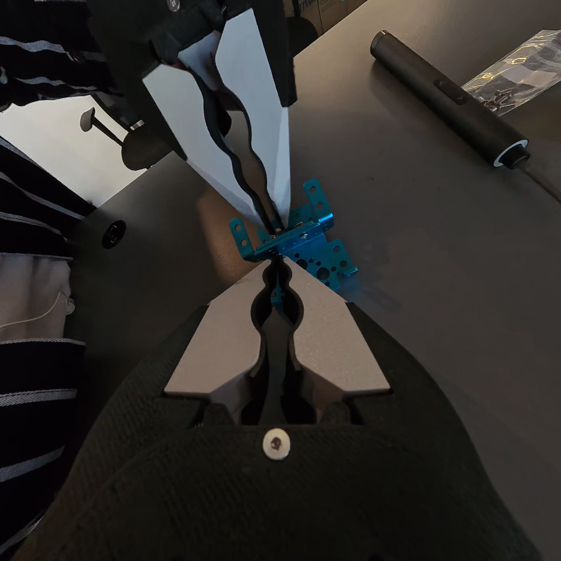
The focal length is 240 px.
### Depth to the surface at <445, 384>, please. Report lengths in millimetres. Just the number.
112

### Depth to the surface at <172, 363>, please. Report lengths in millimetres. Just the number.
72

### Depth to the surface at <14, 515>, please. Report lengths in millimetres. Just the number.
130

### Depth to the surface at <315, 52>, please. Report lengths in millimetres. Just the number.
240

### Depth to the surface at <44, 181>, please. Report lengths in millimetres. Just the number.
252

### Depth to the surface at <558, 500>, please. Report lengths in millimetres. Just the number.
88

